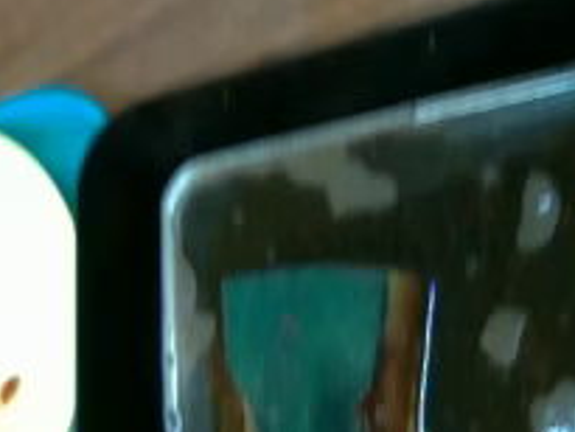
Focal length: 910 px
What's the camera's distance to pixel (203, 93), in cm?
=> 30 cm
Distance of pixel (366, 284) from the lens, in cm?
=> 27 cm
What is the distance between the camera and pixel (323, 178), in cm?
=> 31 cm
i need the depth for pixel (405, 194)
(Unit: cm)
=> 30 cm
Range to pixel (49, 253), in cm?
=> 35 cm
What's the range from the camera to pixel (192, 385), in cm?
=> 31 cm
